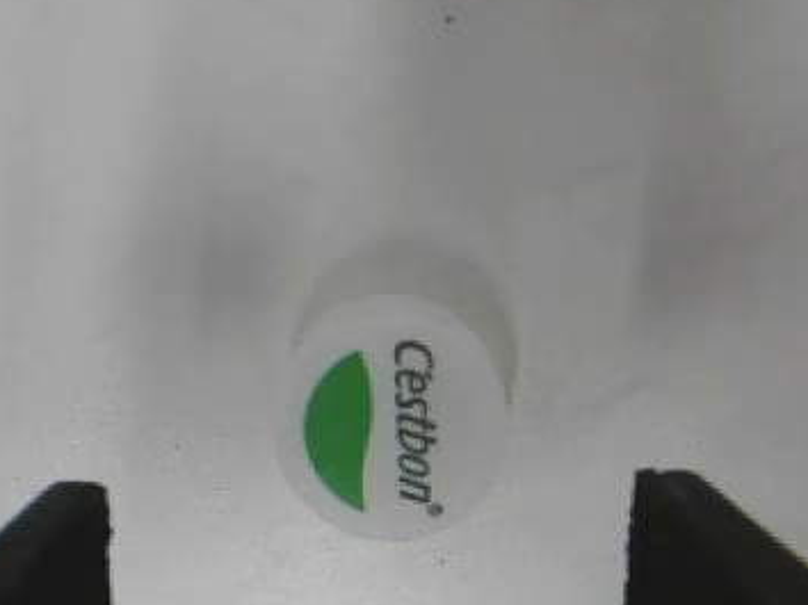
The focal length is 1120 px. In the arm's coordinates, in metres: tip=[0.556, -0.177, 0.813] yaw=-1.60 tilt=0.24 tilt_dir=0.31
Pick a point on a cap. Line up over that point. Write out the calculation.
Cap: pixel (396, 414)
Spot straight below the gripper: (382, 491)
Error right in the picture ≈ 0.002 m
Error up in the picture ≈ 0.009 m
Picture right, in the arm's axes = (cos(yaw), sin(yaw)) = (cos(-1.60), sin(-1.60)) = (-0.029, -1.000)
Picture up, in the arm's axes = (-sin(yaw), cos(yaw)) = (1.000, -0.029)
Move = error right · picture right + error up · picture up = 0.002 · (-0.029, -1.000) + 0.009 · (1.000, -0.029) = (0.009, -0.002) m
New position = tip + move = (0.556, -0.177) + (0.009, -0.002) = (0.565, -0.179) m
Distance to move = √(0.009² + (-0.002)²) = 0.009 m
Lined up to begin with (within 0.02 m)? 0.009 < 0.02, so yes
